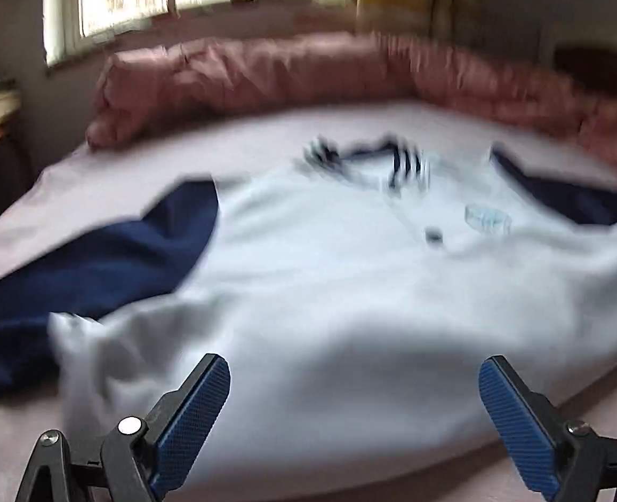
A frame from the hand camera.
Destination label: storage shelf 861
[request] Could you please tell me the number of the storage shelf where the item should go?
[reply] The item should go on storage shelf 861.
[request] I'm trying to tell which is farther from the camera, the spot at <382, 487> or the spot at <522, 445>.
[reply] The spot at <382, 487>.
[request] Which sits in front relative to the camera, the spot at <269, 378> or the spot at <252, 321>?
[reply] The spot at <269, 378>.
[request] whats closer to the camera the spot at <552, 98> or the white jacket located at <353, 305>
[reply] The white jacket located at <353, 305>.
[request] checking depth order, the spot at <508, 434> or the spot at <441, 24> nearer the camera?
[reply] The spot at <508, 434>.
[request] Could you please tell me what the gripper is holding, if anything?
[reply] The gripper is open and does not appear to be holding anything.
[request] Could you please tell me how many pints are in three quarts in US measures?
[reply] There are six US pints in three US quarts.
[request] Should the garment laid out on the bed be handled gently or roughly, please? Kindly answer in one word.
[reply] Gently
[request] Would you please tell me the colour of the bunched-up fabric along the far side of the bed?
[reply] Dusty pink
